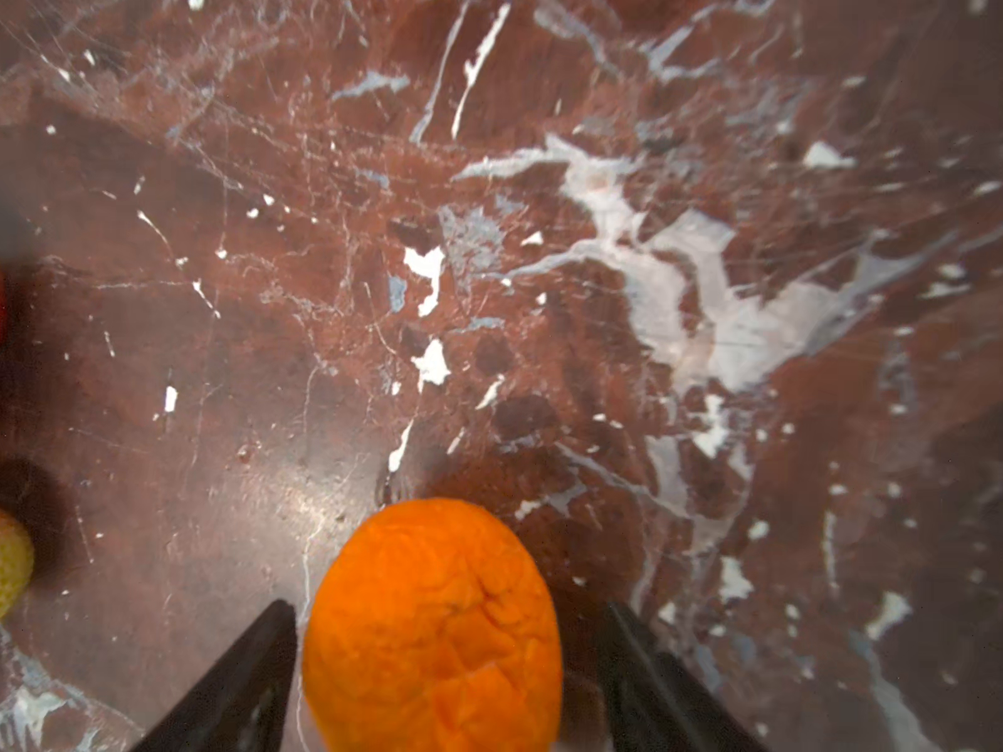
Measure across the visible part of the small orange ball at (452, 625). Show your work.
Physical size ≈ 4.6 cm
Edge pixels: (308, 625), (556, 625)
Apparent size = 556 − 308 = 248 px
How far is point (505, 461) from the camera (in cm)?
10.6
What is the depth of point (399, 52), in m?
0.113
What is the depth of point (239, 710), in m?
0.068
